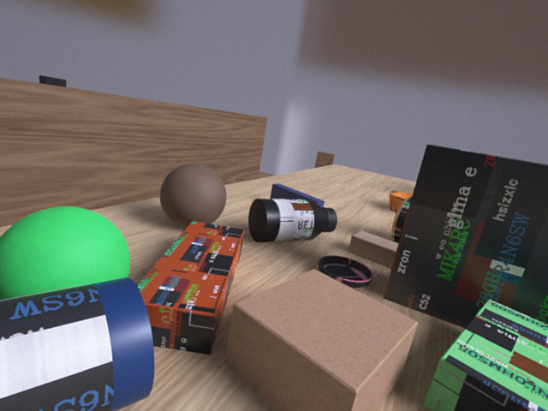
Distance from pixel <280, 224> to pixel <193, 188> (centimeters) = 9
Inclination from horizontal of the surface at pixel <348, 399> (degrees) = 90
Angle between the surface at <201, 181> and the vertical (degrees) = 41
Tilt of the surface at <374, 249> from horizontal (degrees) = 89
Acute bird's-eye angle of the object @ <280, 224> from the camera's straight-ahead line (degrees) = 60
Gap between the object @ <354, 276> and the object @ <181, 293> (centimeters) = 7
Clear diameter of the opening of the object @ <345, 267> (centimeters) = 5
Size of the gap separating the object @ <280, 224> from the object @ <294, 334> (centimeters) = 11
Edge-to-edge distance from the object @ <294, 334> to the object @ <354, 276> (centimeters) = 6
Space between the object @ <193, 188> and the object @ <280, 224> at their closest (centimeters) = 3
